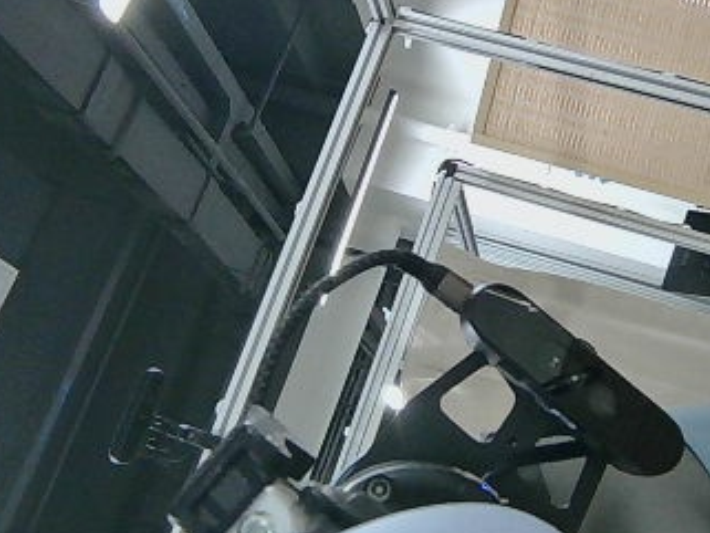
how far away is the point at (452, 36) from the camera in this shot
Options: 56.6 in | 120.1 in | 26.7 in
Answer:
56.6 in
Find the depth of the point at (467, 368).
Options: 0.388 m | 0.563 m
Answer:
0.388 m
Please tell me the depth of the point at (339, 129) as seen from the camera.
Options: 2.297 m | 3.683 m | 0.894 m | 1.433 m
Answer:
1.433 m
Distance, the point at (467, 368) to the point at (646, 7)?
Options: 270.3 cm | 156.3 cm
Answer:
156.3 cm
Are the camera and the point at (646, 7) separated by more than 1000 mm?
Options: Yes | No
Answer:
Yes
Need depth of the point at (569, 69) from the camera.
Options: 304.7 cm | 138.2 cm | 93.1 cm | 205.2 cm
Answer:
138.2 cm
